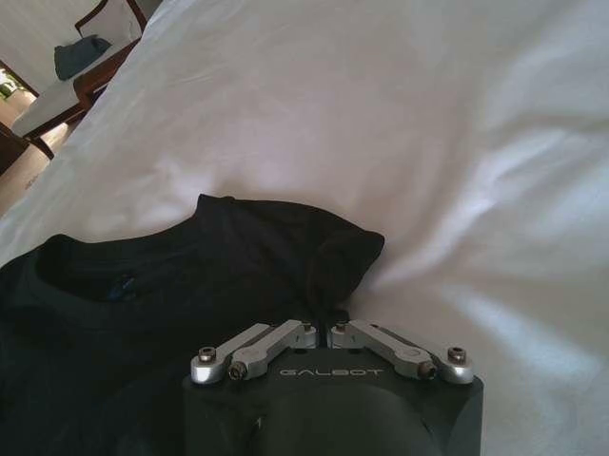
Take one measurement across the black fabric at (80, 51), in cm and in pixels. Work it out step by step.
Physical size ≈ 44.8 cm
Edge pixels: (55, 67), (101, 38)
Size in the image = √((101 − 55)² + (67 − 38)²) = 54 px
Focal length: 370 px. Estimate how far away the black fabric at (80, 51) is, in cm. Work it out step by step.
Distance from the camera = focal length × physical size ÷ size in the image = 370 × 44.8 ÷ 54 = 307.0 cm
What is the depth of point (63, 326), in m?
0.30
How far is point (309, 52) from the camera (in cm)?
38.4
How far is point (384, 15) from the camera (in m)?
0.35
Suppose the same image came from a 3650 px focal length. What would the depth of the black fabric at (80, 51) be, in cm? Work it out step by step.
Distance from the camera = focal length × physical size ÷ size in the image = 3650 × 44.8 ÷ 54 = 3028.1 cm
